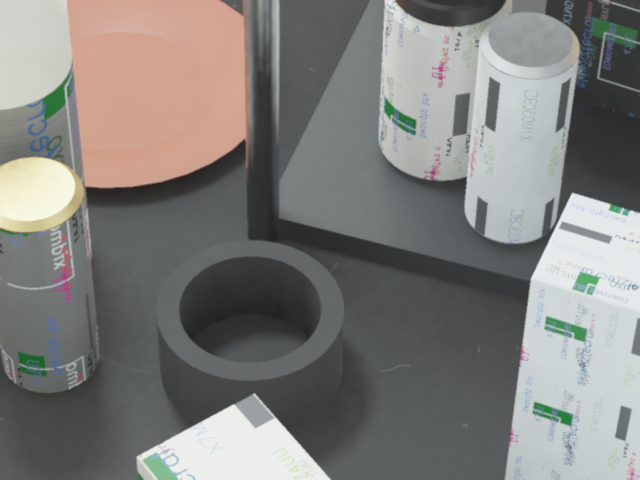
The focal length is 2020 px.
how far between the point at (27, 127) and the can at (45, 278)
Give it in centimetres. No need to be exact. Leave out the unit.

8

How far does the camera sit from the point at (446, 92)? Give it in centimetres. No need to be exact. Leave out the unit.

113

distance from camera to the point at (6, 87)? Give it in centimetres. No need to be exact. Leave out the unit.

102

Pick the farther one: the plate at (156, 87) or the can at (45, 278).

plate

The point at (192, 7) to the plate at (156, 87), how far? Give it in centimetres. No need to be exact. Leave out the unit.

7

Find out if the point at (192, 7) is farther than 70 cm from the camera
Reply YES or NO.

YES

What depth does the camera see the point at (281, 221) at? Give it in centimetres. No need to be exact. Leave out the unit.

117

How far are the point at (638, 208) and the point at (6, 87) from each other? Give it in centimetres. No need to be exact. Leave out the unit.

38

